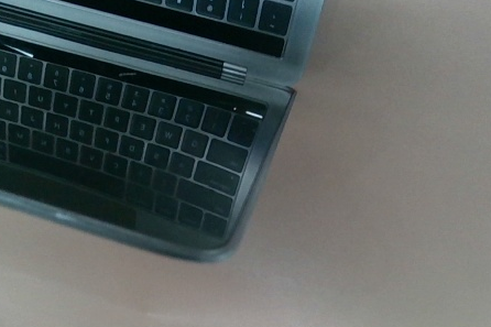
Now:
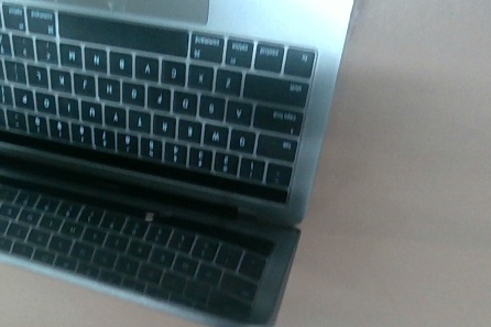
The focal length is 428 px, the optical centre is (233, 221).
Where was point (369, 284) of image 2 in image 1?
[367, 164]
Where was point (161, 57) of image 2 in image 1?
out of view
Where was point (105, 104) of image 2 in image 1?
out of view
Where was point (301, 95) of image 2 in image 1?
out of view
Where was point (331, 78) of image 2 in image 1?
out of view
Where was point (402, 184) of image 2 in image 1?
[421, 37]
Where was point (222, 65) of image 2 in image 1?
out of view
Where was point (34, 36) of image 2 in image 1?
out of view
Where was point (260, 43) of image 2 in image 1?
out of view
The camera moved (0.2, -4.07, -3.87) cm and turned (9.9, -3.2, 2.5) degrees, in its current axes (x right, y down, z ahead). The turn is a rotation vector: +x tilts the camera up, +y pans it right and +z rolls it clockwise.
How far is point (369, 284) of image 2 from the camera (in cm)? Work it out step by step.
In image 1: (367, 164)
Lens distortion: small
With the camera's turn undone = (367, 164) rotated by (-9.9, 3.2, -2.5) degrees = (391, 232)
Shift in y = 232 - 284 = -52 px
Pixels from centre = 232 - 221 = 11 px
Depth = (focal length × move down - pixels from centre × move ahead) / shift = (428 × (-4.07) - 11 × (-3.87)) / (-52) = (-1741.96 - (-42.57)) / (-52) = -1699.39 / (-52) = 32.7 cm
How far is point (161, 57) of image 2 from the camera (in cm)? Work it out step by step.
In image 1: out of view, so can't triangulate
Depth by eye ≈ 27.5 cm
